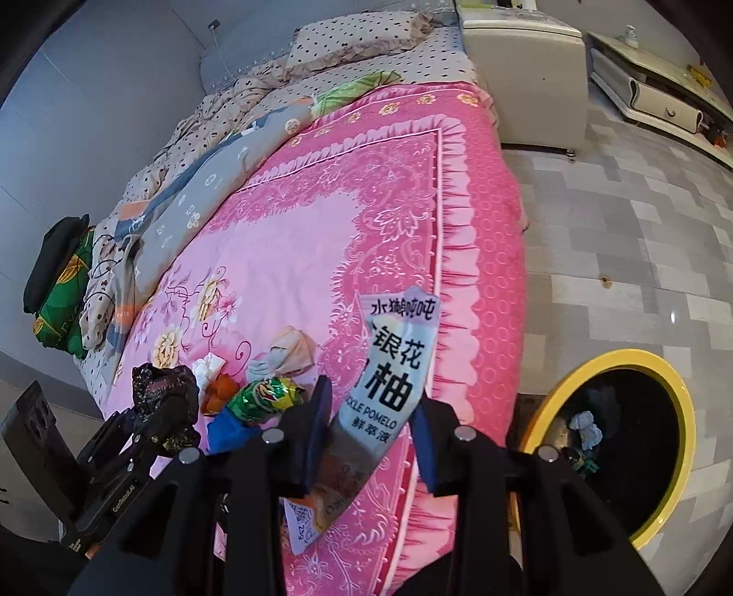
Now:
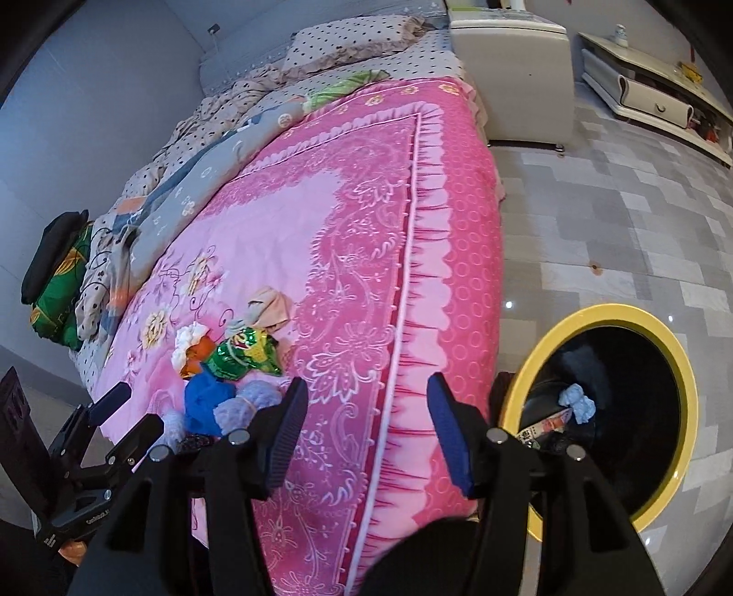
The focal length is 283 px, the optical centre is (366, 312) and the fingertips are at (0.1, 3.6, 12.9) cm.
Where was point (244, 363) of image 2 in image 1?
[271, 410]
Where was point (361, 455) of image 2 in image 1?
[392, 501]
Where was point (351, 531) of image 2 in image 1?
[383, 565]
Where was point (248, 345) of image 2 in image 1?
[275, 397]
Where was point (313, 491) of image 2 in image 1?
[347, 531]
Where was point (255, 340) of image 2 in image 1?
[283, 394]
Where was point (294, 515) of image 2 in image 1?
[329, 552]
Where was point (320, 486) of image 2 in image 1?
[353, 528]
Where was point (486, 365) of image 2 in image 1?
[507, 413]
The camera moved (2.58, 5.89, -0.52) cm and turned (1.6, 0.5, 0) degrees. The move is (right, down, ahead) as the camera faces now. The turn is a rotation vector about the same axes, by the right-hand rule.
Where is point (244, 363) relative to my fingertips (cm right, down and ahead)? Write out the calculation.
Match in image 1: (271, 410)
Lens distortion: too large to triangulate
Depth: about 28.7 cm
Right of the camera: about -13.4 cm
Down from the camera: about 5.6 cm
Offset = (right, down, depth) - fingertips = (-13.4, 5.6, 28.7) - (0.1, 3.6, 12.9) = (-13.5, 2.0, 15.8) cm
Between the fingers? no
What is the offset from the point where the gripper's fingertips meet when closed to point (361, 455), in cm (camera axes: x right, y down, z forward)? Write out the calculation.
Match in image 1: (392, 501)
Lens distortion: too large to triangulate
Depth: about 21.3 cm
Right of the camera: about -0.4 cm
Down from the camera: about 11.8 cm
Offset = (right, down, depth) - fingertips = (-0.4, 11.8, 21.3) - (0.1, 3.6, 12.9) = (-0.5, 8.2, 8.4) cm
Between the fingers? no
